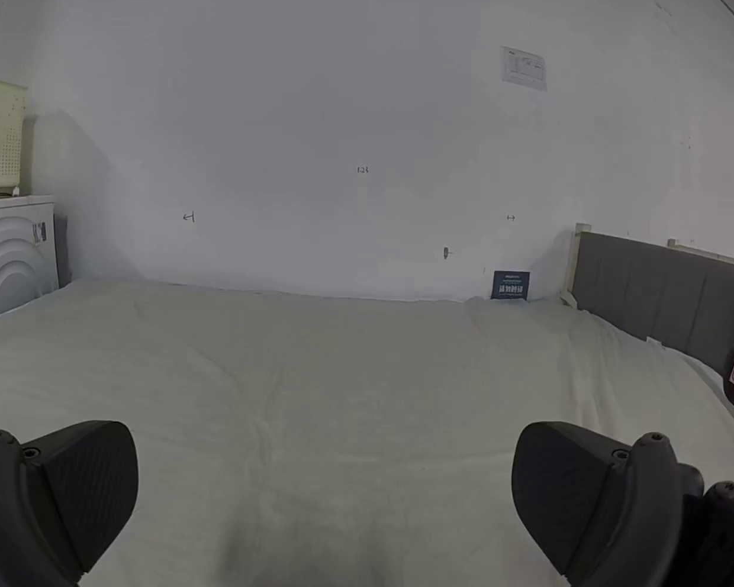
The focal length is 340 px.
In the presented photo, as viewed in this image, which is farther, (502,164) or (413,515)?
(502,164)

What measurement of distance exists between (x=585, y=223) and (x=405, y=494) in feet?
4.715

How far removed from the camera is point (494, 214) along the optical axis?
1.264m

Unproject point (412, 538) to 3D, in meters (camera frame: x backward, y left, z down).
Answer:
(-0.323, -0.060, 0.279)

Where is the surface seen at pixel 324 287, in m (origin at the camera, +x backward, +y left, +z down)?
(-1.255, 0.157, -0.023)

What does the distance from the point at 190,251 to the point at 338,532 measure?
3.747 ft

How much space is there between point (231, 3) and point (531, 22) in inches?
50.67

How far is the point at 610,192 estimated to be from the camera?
1300 millimetres

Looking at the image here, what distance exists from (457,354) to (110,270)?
135.0cm

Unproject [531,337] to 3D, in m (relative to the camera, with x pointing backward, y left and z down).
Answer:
(-0.914, -0.480, 0.134)

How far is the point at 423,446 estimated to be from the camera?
480 millimetres

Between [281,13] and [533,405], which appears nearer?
[533,405]

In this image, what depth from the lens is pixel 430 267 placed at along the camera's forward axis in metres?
1.286

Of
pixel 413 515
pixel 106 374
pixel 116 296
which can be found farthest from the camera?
pixel 116 296

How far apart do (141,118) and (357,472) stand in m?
1.389

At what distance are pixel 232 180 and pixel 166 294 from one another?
1.564 ft

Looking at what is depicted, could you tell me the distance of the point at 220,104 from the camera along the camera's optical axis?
1.028m

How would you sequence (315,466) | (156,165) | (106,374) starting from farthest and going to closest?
1. (156,165)
2. (106,374)
3. (315,466)

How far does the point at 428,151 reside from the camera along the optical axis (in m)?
1.171

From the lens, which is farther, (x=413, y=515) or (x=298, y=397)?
(x=298, y=397)

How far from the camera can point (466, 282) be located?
1.321 m

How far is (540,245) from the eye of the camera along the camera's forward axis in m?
1.323

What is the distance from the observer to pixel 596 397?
1.933 ft
